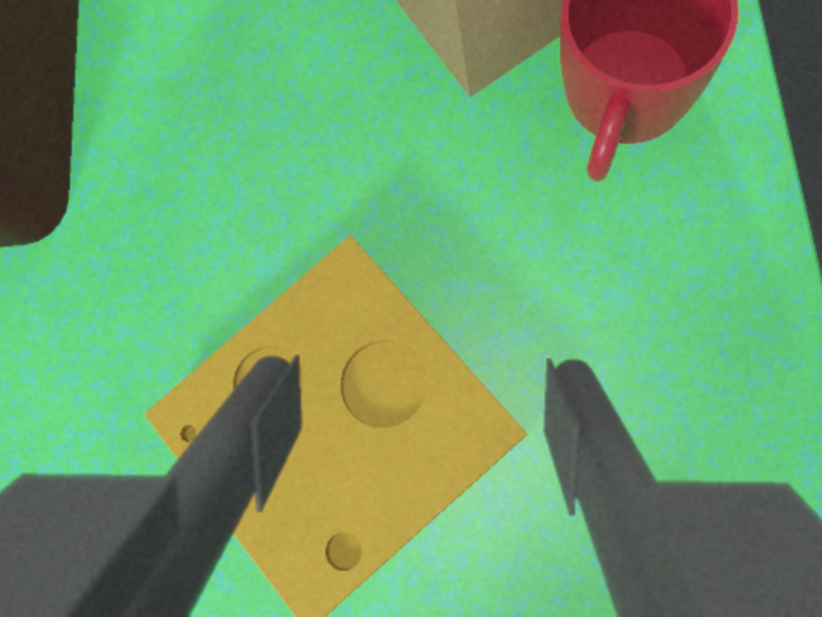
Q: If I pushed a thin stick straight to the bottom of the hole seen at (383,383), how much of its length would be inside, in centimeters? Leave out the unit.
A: 0.5
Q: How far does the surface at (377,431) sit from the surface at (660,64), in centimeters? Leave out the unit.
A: 23.0
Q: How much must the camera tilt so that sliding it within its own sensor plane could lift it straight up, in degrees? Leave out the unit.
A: 76
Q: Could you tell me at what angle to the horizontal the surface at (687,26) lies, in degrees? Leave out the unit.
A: 84
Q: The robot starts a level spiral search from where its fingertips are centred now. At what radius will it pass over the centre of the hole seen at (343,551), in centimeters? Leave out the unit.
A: 7.8
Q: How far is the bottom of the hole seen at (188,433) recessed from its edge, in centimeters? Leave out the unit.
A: 0.6
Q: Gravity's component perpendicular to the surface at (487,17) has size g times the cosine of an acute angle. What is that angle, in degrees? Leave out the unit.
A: 90
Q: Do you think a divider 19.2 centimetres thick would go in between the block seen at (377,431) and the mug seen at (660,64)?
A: No.
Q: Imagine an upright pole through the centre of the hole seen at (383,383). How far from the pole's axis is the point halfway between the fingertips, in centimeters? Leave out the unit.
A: 4.4
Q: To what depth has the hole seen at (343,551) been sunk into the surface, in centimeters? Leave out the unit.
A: 0.7
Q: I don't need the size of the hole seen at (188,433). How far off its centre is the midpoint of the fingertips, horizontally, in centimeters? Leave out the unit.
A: 13.0
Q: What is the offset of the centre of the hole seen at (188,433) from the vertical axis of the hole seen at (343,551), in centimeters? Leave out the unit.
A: 8.9
